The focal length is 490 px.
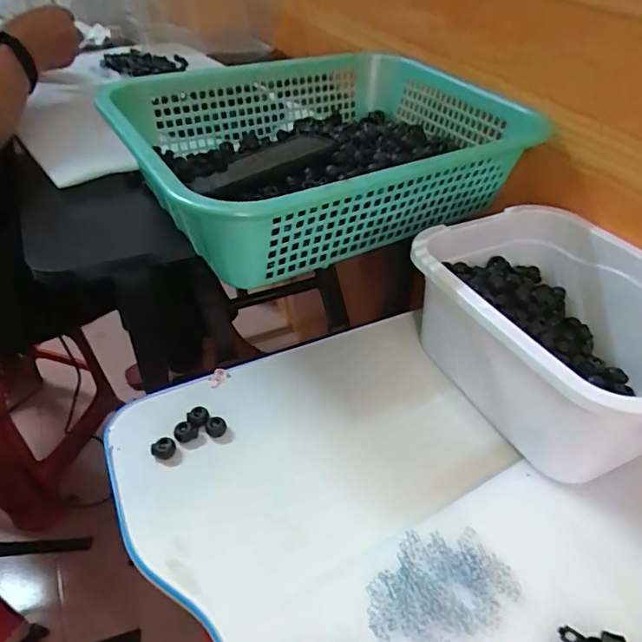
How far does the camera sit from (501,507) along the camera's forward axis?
37.9 centimetres

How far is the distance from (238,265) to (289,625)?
26.3 centimetres

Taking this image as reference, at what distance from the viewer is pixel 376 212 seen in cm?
42.4

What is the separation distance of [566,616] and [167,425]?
32.9 cm

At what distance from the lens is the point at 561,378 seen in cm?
32.6

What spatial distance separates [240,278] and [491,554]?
0.29 metres

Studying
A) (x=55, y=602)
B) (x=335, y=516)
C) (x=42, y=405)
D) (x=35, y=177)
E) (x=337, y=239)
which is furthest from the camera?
(x=42, y=405)

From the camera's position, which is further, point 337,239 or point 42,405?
point 42,405

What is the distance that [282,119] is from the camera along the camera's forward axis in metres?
0.61

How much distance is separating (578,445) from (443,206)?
0.796 feet

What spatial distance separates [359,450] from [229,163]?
35.9 cm

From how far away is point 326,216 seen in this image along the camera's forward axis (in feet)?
1.28

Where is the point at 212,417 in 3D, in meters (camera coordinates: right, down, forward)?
(-0.097, 0.086, 0.437)

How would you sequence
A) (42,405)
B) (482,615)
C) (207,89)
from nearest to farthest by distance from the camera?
(482,615) → (207,89) → (42,405)

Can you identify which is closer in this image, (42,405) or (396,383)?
(396,383)

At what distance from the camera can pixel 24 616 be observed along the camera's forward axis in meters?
0.90

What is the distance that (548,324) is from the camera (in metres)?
0.48

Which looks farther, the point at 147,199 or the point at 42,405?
the point at 42,405

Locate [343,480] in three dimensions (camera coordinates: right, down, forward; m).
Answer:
(0.019, 0.130, 0.402)

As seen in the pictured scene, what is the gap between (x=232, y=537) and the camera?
0.37 m

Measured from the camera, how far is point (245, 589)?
1.106 feet

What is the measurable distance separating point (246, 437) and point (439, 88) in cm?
46.7

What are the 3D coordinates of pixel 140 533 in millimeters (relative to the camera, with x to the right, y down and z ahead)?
(-134, 159, 366)
